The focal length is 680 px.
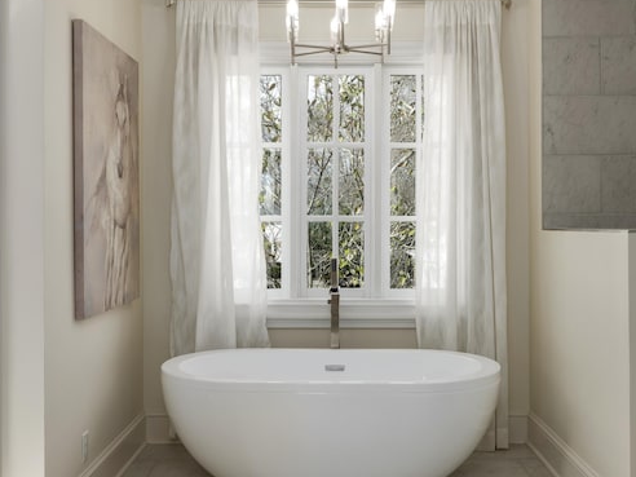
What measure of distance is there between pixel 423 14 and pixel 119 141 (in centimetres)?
192

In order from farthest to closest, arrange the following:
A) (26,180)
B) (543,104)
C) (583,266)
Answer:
(543,104), (583,266), (26,180)

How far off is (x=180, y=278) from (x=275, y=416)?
4.17 feet

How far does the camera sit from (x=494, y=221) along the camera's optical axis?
3.89 metres

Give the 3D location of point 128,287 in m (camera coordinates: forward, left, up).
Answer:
(3.68, 1.02, -0.26)

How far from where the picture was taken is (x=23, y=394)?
263 centimetres

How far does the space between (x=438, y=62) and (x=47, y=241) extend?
238cm

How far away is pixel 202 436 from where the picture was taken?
3.14 m

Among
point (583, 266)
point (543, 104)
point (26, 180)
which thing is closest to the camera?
point (26, 180)

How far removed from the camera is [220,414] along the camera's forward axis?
3.08 meters

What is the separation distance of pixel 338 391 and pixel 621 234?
1.37 m

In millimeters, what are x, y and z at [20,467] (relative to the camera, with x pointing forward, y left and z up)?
(2631, 1139, -875)

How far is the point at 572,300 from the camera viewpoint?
3.36m

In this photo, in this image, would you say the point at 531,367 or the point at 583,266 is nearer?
the point at 583,266

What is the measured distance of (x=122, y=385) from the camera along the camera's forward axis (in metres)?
3.68

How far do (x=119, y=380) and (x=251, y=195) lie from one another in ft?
4.07

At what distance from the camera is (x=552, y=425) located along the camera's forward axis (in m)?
3.63

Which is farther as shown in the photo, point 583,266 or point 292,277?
point 292,277

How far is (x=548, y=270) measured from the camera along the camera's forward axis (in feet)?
12.2

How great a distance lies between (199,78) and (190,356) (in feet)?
5.17

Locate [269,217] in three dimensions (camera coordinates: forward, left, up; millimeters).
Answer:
(4165, 295, 126)

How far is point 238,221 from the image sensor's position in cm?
396
